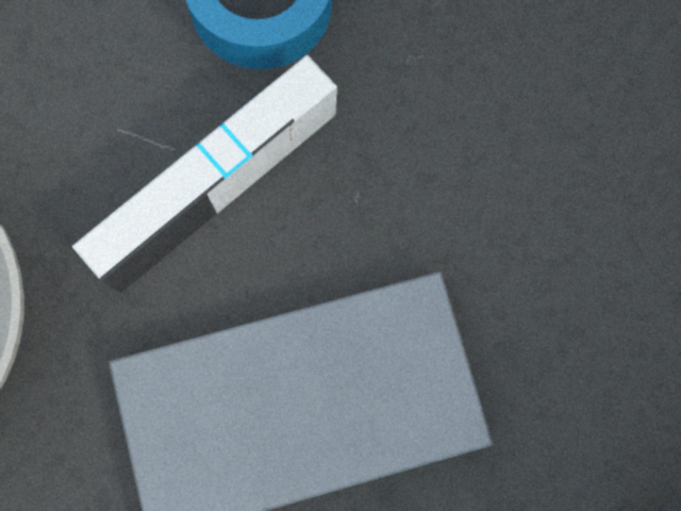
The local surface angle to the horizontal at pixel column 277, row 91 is 1 degree.
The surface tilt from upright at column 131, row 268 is 0 degrees.
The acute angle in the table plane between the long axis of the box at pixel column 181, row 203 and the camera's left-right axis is 42 degrees.
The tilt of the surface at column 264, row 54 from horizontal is 90 degrees.
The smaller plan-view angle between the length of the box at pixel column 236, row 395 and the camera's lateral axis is 15 degrees.
